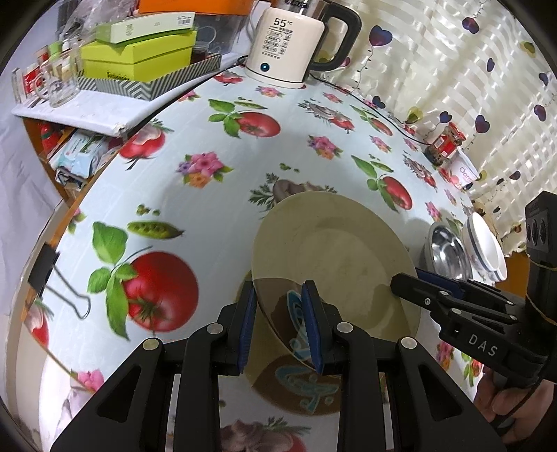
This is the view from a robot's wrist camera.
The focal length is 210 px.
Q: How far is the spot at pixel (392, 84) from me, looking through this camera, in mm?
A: 423
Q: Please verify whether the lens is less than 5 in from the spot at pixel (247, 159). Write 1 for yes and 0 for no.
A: 0
